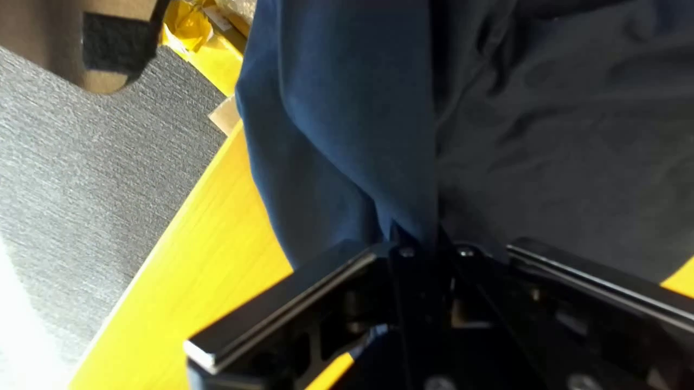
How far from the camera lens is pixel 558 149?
7.72 inches

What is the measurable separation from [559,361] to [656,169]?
175 millimetres

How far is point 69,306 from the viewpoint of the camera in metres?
1.22

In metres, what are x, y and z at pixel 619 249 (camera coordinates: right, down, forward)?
(0.150, 0.030, 0.218)

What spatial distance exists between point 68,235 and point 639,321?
130.4 cm

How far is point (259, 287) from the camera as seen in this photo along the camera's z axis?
0.812 ft

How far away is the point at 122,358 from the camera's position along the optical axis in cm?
27.5

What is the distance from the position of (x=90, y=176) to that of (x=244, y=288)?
3.183ft

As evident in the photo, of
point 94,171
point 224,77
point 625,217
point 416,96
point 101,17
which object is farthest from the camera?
point 94,171

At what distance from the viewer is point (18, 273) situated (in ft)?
3.76

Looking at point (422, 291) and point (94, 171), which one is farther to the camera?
point (94, 171)

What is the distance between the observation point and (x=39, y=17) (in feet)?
0.60

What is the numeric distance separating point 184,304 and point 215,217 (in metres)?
0.07

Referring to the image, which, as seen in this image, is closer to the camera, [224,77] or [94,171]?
[224,77]

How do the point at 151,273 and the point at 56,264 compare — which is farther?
the point at 56,264

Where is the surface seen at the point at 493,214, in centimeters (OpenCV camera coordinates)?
(7.6, 1.0, 20.5)

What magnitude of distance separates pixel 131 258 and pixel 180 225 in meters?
1.07

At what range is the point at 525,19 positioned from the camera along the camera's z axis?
0.17m

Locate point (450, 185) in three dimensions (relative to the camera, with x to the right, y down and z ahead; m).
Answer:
(0.051, -0.005, 0.194)

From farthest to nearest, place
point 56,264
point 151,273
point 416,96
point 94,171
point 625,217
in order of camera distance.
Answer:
1. point 56,264
2. point 94,171
3. point 151,273
4. point 625,217
5. point 416,96

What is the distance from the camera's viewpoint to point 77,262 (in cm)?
114.0

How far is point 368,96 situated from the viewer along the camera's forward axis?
15.0cm

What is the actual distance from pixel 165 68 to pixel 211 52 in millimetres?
390
